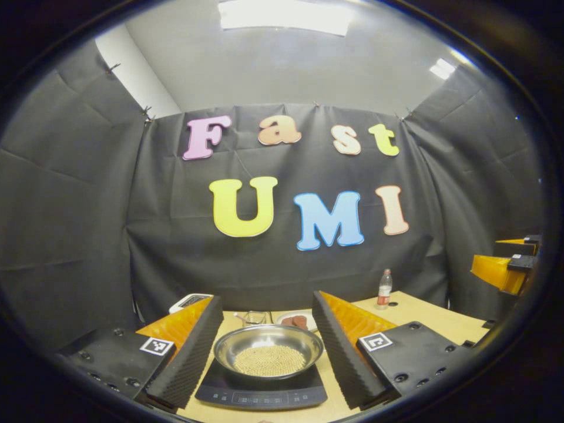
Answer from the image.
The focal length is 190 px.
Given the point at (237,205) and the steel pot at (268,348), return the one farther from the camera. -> Looks like the point at (237,205).
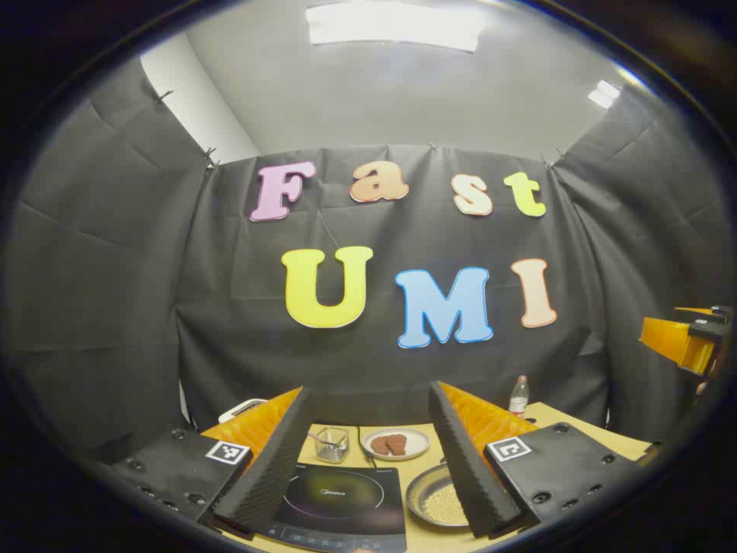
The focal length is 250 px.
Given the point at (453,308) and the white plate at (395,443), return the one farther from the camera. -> Looks like the point at (453,308).
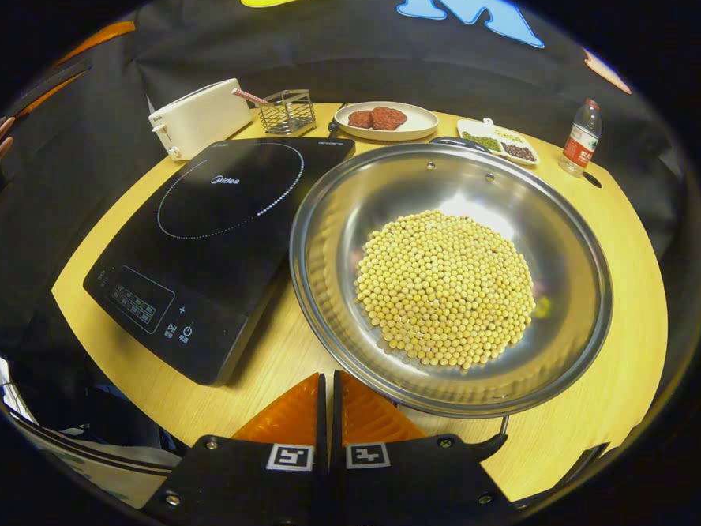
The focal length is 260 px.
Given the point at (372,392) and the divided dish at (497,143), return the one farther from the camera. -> Looks like the divided dish at (497,143).
